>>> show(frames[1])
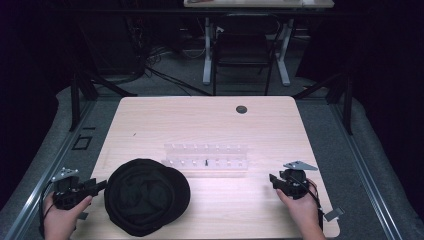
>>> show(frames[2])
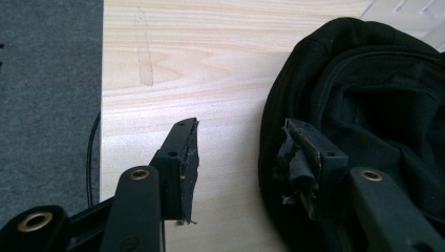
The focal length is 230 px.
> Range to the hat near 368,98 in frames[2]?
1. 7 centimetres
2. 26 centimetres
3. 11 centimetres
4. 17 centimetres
4.
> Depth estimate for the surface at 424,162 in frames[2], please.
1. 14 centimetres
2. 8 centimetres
1.
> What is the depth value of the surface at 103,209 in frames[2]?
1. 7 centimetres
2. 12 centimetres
1.
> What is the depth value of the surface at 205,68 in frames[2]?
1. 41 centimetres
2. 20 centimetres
2.
